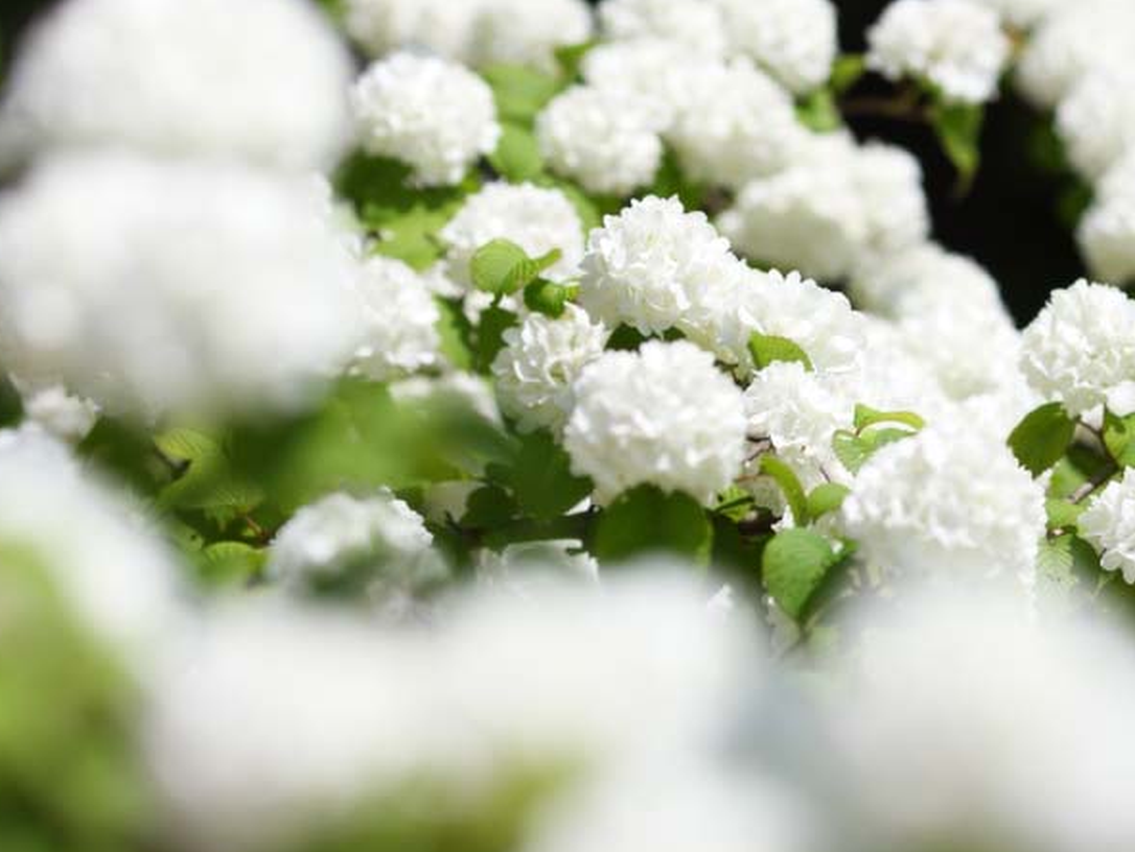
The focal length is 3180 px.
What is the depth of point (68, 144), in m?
0.686
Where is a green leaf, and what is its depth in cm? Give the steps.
Pixel: (650, 526)
Edge pixels: (593, 532), (712, 524)
Apparent size = √((712 − 593)² + (532 − 524)²) = 119 px
True size ≈ 3.4 cm
Distance = focal length × true size ÷ apparent size = 3180 × 3.4 ÷ 119 = 90.9 cm
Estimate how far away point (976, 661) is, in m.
0.606
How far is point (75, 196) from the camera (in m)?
0.649
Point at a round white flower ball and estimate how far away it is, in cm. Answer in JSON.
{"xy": [169, 283], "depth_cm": 64.6}
